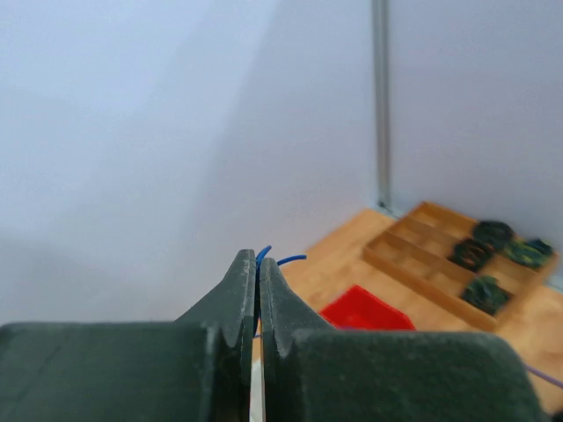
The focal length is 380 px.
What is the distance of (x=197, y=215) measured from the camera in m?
0.82

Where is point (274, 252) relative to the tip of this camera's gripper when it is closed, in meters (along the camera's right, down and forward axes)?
(-0.010, 0.092, 0.871)

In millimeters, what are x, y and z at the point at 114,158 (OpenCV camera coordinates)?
(-298, -93, 662)

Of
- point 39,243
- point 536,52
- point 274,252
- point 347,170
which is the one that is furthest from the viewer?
point 347,170

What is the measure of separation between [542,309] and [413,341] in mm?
966

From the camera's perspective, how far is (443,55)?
878mm

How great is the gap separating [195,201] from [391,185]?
2.141 ft

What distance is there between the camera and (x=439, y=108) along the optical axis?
0.95m

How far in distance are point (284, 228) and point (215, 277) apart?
0.23 m

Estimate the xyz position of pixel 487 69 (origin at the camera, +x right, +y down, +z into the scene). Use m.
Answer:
(0.434, -0.300, 0.823)

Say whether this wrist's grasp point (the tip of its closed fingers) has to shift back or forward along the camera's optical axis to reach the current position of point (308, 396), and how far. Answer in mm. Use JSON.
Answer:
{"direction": "back", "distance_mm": 116}

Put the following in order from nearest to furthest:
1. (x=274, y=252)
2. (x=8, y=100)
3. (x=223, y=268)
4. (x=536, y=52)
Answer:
(x=8, y=100) → (x=536, y=52) → (x=223, y=268) → (x=274, y=252)

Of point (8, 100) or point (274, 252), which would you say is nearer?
point (8, 100)

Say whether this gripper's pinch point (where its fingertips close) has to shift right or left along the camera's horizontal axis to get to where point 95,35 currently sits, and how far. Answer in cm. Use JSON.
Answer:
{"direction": "left", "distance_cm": 27.9}

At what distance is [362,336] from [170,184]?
0.76 m

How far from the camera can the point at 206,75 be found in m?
0.72

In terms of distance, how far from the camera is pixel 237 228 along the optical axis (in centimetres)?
90.6

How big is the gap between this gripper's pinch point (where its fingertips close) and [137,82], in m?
0.60

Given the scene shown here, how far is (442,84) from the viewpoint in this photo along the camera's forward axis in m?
0.91

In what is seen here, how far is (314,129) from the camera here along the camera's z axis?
37.56 inches

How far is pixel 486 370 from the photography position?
33mm

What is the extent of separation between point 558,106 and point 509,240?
311mm

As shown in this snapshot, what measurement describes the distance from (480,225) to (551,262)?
161mm

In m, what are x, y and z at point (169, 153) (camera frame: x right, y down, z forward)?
(-0.218, -0.112, 0.727)

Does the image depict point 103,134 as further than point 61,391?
Yes

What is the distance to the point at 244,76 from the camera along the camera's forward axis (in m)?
0.78

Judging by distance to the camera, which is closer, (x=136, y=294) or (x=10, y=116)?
(x=10, y=116)
